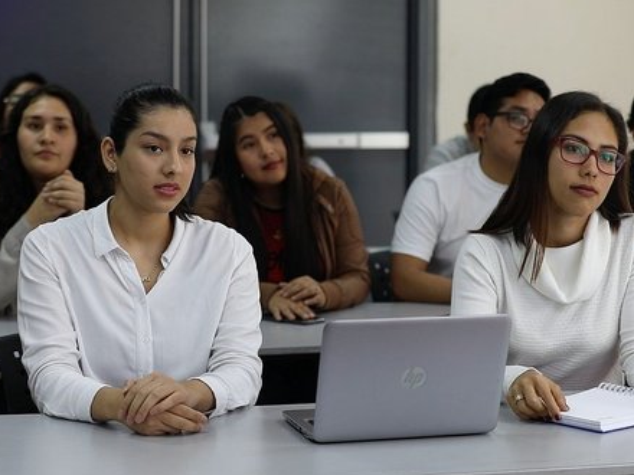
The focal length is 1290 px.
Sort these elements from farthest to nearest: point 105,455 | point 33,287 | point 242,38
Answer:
point 242,38 → point 33,287 → point 105,455

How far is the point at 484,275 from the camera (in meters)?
2.81

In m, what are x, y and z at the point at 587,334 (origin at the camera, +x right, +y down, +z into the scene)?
(0.60, 0.22, 2.84)

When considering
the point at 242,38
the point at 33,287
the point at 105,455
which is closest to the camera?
the point at 105,455

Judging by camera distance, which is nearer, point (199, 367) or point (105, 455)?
point (105, 455)

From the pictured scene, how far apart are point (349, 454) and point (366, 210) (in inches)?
163

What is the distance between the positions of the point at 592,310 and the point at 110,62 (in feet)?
11.8

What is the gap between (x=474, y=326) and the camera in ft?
7.23

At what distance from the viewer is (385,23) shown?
624cm

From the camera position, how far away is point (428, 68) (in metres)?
6.24

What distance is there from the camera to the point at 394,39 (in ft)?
20.6

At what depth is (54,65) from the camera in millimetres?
5876

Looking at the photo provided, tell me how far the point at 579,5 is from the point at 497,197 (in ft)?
8.29

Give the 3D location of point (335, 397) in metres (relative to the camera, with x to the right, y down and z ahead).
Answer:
(0.03, 0.27, 2.18)

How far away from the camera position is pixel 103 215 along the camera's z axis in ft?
8.79

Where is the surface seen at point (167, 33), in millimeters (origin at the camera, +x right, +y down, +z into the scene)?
(-690, -943, 5983)

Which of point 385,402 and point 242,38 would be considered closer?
point 385,402

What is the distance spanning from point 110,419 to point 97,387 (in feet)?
0.27

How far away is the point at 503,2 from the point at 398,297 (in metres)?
2.66

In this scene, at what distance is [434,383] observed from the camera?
7.26 ft

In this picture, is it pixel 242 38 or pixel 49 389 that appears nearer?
pixel 49 389

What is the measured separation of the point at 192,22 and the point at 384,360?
4.05 metres

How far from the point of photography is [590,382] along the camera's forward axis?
288 centimetres
